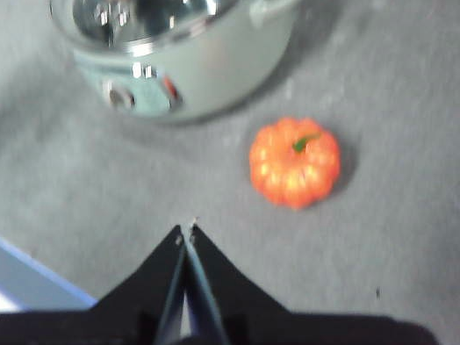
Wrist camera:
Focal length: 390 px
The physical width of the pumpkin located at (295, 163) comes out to 76 millimetres.
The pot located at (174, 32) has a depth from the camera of 340 millimetres.
